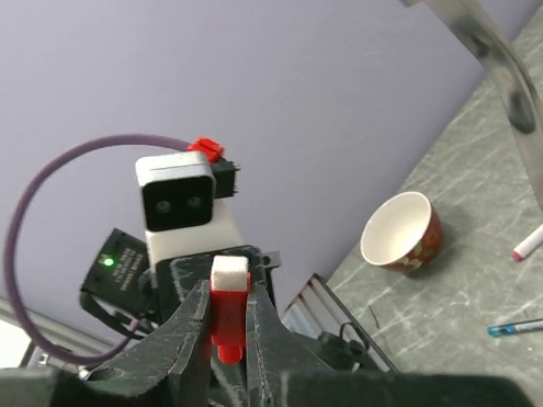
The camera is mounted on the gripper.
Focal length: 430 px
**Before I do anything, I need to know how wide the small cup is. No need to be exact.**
approx. 0.12 m

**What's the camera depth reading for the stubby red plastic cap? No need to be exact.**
approx. 0.14 m

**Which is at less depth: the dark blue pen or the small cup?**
the dark blue pen

